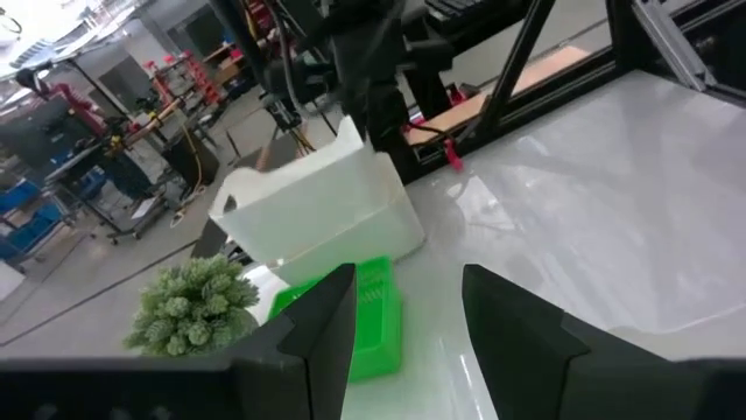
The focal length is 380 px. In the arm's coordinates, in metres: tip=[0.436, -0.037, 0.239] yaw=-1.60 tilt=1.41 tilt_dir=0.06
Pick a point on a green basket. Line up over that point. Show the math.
Green basket: pixel (377, 350)
Where the gripper would land: below the image
Gap right in the image ≈ -0.101 m
Gap up in the image ≈ 0.137 m
Image right, in the arm's axes = (cos(yaw), sin(yaw)) = (cos(-1.60), sin(-1.60)) = (-0.029, -1.000)
Image up, in the arm's axes = (-sin(yaw), cos(yaw)) = (1.000, -0.029)
Move = gap right × image right + gap up × image up = -0.101 × (-0.029, -1.000) + 0.137 × (1.000, -0.029) = (0.140, 0.097) m
Goal = tip + move = (0.436, -0.037) + (0.140, 0.097) = (0.576, 0.060) m
Length of the move = √(0.140² + 0.097²) = 0.170 m
Lined up before moving (within 0.02 m)? 0.170 ≥ 0.02, so no
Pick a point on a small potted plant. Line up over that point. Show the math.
Small potted plant: pixel (192, 316)
Where the gripper would land: below the image
Gap right in the image ≈ -0.297 m
Gap up in the image ≈ 0.211 m
Image right, in the arm's axes = (cos(yaw), sin(yaw)) = (cos(-1.60), sin(-1.60)) = (-0.029, -1.000)
Image up, in the arm's axes = (-sin(yaw), cos(yaw)) = (1.000, -0.029)
Move = gap right × image right + gap up × image up = -0.297 × (-0.029, -1.000) + 0.211 × (1.000, -0.029) = (0.220, 0.291) m
Goal = tip + move = (0.436, -0.037) + (0.220, 0.291) = (0.656, 0.254) m
Length of the move = √(0.220² + 0.291²) = 0.365 m
Lined up before moving (within 0.02 m)? 0.365 ≥ 0.02, so no
